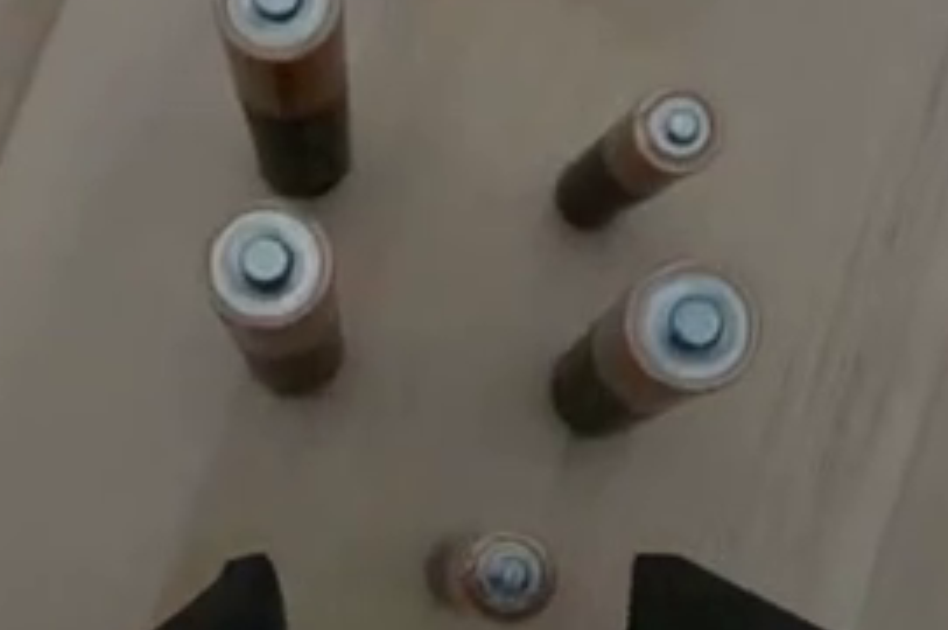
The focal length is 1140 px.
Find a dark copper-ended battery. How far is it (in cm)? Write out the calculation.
Position in the image: (271, 267)
Edge pixels: (218, 309), (333, 296)
Span in pixels = sqrt((333 - 218)^2 + (309 - 296)^2) = 116 px
True span: about 1.2 cm
Depth = focal length * true span / span in pixels = 1140 * 1.2 / 116 = 11.8 cm
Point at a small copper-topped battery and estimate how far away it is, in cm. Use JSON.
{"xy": [652, 148], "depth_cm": 12.3}
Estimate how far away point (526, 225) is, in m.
0.17
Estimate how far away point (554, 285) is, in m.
0.16
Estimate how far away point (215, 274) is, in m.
0.12
